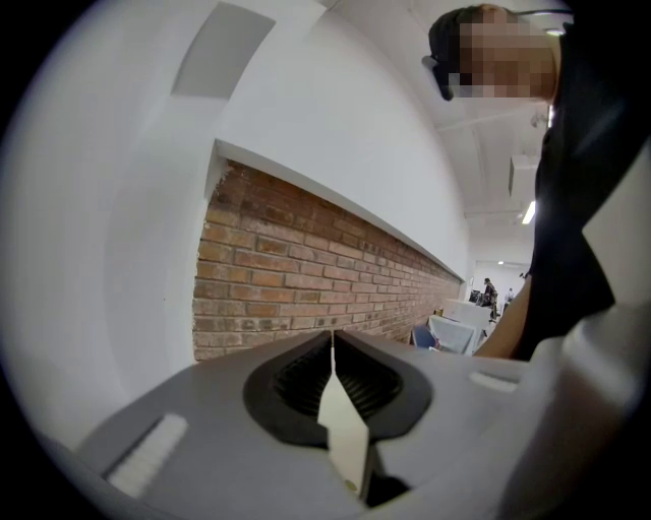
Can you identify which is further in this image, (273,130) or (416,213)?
(416,213)

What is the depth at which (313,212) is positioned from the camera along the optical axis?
2.018 ft

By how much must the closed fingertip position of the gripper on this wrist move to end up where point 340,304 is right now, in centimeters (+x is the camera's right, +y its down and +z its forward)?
(5.8, 16.2, 63.4)

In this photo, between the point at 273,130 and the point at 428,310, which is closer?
the point at 273,130

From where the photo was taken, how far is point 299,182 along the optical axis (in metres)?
0.464

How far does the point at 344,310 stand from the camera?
2.511ft

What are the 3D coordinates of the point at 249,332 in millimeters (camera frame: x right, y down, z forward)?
(-281, 262, 494)

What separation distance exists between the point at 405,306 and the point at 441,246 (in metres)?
0.737

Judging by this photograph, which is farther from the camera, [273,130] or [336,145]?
[336,145]

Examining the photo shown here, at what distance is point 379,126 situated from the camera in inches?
24.15

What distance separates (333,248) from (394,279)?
0.607m

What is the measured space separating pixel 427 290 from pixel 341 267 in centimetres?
141.2

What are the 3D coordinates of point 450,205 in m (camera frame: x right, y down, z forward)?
(1.562, -0.705, 1.575)

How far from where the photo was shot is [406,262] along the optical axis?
3.759ft

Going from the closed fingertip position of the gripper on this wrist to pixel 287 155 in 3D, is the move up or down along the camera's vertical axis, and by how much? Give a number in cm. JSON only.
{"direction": "up", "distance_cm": 34.9}

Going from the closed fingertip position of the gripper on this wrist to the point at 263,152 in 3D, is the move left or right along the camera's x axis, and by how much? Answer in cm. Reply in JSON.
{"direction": "left", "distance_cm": 17.2}

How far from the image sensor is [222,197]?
411 mm

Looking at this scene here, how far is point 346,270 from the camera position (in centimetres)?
75.2

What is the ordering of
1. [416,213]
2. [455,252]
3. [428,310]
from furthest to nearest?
[455,252] > [428,310] > [416,213]

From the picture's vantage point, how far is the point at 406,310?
48.51 inches

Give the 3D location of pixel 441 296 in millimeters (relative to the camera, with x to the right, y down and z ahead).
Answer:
(1838, 563, 2084)

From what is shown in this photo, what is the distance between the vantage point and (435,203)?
1.157 m

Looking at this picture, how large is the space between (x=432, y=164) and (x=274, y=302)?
171.7 centimetres

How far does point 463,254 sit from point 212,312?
12.552ft

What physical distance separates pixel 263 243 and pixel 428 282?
1.762m

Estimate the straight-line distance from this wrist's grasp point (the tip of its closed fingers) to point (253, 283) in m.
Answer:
0.467

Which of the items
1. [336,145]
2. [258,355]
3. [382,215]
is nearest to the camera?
[258,355]
